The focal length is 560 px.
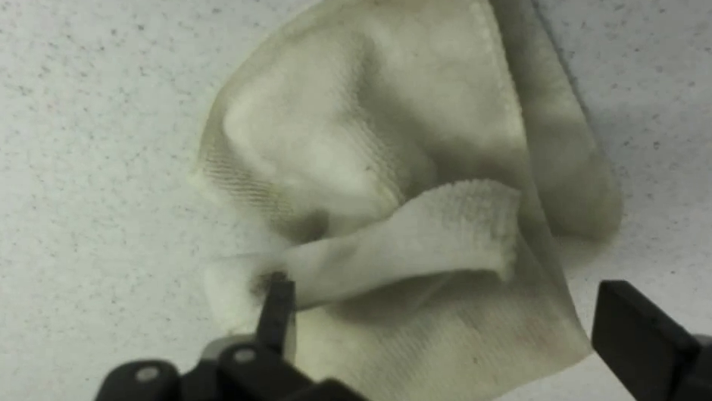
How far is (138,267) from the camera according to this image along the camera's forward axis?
0.867 feet

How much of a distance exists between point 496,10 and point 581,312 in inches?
6.92

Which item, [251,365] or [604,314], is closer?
[251,365]

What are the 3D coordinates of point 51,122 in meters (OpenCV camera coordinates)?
(-0.118, -0.030, 0.213)

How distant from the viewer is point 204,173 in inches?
8.46

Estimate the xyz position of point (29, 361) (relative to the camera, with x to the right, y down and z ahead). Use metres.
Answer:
(-0.190, 0.094, 0.311)

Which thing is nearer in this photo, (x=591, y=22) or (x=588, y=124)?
(x=591, y=22)

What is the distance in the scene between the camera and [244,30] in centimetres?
19.4

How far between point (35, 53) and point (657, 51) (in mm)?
221

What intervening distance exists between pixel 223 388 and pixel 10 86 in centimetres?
16.1

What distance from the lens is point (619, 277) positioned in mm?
279

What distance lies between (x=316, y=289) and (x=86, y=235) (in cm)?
12.6

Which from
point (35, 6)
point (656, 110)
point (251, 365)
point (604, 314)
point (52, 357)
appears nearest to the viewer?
point (251, 365)

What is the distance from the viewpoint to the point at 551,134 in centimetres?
22.3

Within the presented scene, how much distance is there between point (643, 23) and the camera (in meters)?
0.198

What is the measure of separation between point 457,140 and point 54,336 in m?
0.241

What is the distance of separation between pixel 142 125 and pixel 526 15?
0.146m

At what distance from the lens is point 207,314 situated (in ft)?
0.949

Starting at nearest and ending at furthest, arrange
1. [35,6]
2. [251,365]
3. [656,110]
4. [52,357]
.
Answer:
[251,365] < [35,6] < [656,110] < [52,357]

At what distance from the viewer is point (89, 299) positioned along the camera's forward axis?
0.278 meters

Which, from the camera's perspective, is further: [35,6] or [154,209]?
[154,209]

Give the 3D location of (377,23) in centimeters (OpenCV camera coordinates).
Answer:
(0.7, -5.9, 19.0)

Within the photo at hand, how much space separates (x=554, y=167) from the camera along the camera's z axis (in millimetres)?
233
